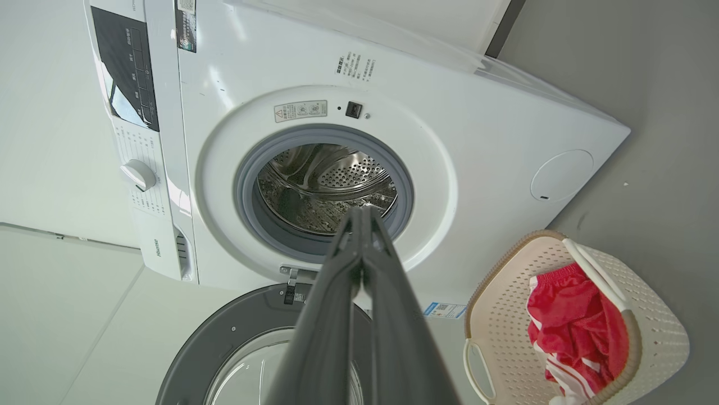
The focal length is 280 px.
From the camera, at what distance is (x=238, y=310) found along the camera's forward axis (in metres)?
0.57

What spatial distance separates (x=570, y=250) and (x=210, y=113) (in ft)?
1.76

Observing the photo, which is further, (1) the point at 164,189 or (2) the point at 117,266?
(2) the point at 117,266

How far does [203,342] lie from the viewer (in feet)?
1.76

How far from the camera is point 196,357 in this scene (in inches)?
20.65

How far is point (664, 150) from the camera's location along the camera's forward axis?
0.41 meters

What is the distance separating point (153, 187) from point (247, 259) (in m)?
0.24

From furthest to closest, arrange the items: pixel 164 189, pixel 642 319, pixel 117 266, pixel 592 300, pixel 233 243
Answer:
pixel 117 266 → pixel 233 243 → pixel 164 189 → pixel 592 300 → pixel 642 319

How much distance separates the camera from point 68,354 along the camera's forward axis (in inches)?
34.27

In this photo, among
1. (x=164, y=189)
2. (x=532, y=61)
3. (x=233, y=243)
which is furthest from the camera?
(x=532, y=61)

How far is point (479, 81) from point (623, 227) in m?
0.36

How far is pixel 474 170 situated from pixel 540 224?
0.22 meters

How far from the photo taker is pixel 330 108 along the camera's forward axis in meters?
0.42

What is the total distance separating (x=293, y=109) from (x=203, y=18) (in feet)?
0.49

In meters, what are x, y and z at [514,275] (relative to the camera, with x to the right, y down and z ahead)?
(0.304, 0.143, 0.530)

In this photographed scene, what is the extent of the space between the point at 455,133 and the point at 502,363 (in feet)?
1.47

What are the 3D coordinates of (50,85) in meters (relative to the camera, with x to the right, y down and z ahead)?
(-1.006, -0.384, 0.866)

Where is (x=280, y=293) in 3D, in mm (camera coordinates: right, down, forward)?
(-167, 202, 613)

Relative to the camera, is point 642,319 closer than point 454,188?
Yes

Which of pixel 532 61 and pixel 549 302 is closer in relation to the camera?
pixel 549 302

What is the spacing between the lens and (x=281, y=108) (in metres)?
0.41

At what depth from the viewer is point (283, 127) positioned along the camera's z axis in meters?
0.43

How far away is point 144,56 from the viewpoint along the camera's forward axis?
35.2 centimetres
